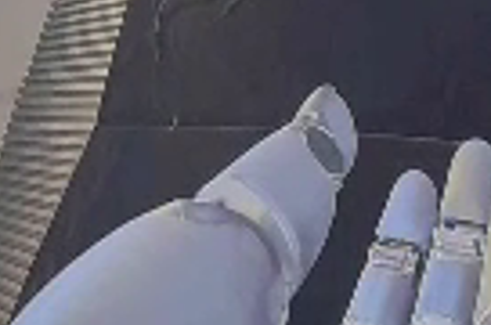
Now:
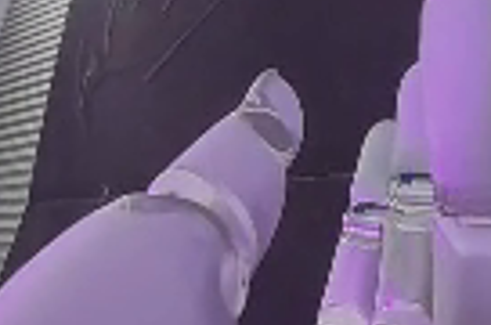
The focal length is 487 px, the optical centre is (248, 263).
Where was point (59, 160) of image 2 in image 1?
[129, 86]
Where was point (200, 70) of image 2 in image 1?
[280, 10]
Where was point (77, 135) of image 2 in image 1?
[151, 61]
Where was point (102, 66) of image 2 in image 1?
out of view
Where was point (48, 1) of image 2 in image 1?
out of view
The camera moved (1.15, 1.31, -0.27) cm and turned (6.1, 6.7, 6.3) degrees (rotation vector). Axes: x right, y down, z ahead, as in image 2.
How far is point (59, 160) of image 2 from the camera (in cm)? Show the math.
Same point in image 1: (129, 86)
Lens distortion: too large to triangulate
Depth by eye ≈ 118.8 cm
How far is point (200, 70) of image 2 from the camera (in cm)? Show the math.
Same point in image 1: (280, 10)
Lens distortion: too large to triangulate
Depth by eye ≈ 102.3 cm
